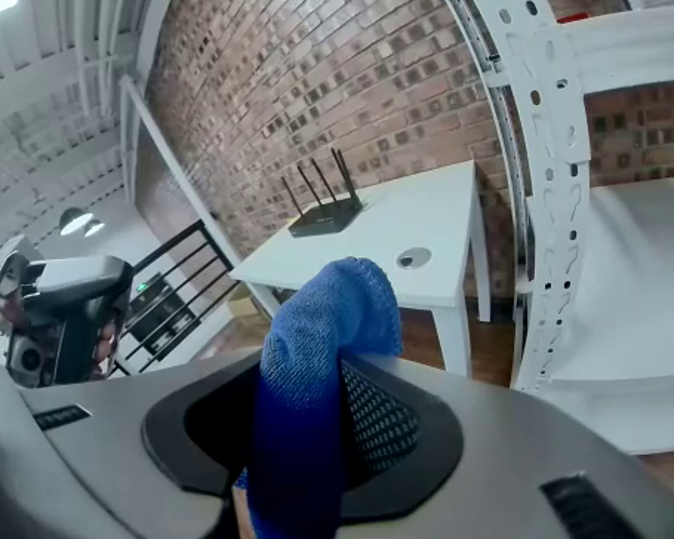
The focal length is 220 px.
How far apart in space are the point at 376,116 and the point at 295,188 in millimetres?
638

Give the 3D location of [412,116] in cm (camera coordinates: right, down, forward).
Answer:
(28.4, -52.9, 66.9)

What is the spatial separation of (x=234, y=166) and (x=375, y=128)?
1.08m

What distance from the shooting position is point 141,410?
0.145 feet

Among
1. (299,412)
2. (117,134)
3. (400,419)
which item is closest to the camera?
(400,419)

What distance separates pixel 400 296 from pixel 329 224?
0.38m

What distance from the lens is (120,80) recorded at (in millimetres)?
1022

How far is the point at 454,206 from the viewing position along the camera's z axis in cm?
51.4

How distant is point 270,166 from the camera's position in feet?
3.90

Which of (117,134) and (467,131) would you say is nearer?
(467,131)

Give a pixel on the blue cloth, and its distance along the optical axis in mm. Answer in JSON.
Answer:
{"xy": [305, 427], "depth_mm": 85}

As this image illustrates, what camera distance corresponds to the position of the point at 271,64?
0.73m

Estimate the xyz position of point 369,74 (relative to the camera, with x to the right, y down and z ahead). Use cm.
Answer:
(13.9, -68.5, 62.2)

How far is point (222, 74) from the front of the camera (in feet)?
2.82

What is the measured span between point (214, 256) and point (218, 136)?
1327 mm

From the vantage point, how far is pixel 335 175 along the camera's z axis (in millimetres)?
1013

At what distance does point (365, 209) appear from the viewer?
0.76 metres

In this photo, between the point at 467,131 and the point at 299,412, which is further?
the point at 467,131
